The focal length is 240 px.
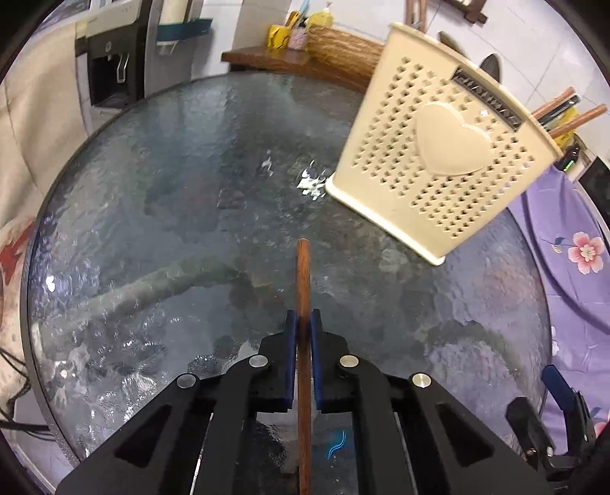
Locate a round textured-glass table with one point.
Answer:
(152,198)

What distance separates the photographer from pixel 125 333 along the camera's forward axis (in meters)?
0.102

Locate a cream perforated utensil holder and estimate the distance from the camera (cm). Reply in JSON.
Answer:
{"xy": [438, 160], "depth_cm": 13.1}

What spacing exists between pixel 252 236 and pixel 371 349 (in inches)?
4.38

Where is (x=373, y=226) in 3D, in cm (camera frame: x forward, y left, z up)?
(19.8, -6.0, 2.6)

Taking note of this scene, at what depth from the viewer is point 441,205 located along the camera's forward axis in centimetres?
15.6

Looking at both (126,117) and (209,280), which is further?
(126,117)

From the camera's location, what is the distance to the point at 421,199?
0.161 m

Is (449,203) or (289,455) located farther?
(449,203)

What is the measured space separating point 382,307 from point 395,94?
0.146m

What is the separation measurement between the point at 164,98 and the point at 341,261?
0.347 meters

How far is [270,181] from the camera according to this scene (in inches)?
7.67

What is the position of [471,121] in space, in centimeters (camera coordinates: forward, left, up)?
(9.9, -10.3, 8.3)

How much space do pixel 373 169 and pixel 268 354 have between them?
15.0 centimetres

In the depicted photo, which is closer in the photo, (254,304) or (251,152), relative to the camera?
(254,304)

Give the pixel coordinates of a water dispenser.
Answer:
[114,68]

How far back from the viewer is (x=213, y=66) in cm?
57.1

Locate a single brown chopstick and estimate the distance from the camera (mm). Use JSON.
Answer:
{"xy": [304, 281], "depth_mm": 138}

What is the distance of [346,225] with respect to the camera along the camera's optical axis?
19.0 cm

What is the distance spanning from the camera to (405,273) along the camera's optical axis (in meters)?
0.180

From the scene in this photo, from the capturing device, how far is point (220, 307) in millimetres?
129
